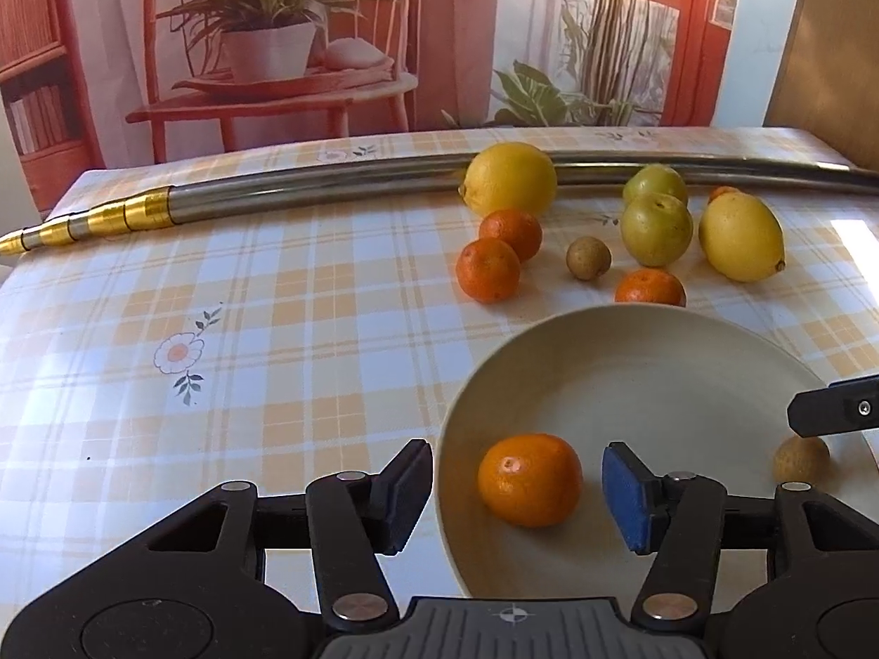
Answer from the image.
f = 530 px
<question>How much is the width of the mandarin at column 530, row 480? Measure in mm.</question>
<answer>39 millimeters</answer>
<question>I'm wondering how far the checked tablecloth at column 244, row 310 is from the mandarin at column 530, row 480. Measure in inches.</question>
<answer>7.8 inches</answer>
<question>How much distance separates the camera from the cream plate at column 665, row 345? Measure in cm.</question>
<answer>26.5 centimeters</answer>
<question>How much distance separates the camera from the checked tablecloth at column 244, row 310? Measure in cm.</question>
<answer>27.5 centimeters</answer>
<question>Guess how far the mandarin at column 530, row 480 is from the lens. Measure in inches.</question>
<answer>7.1 inches</answer>
